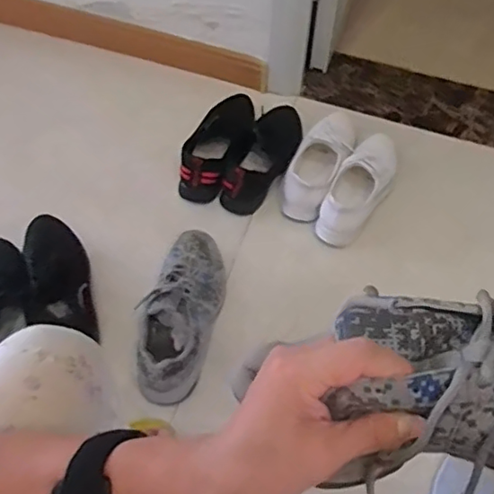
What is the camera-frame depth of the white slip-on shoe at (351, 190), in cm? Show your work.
Edge pixels: (386, 134), (329, 245)
Physical size parallel to the image plane ≈ 22.2 cm
Apparent size = √((386 − 329)² + (245 − 134)²) = 125 px
Focal length ≈ 590 px
Distance = focal length × physical size / apparent size = 590 × 22.2 / 125 = 104.8 cm
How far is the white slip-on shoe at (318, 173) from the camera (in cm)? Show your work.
Edge pixels: (345, 113), (288, 217)
Physical size parallel to the image plane ≈ 21.8 cm
Apparent size = √((345 − 288)² + (217 − 113)²) = 119 px
Distance = focal length × physical size / apparent size = 590 × 21.8 / 119 = 108.1 cm
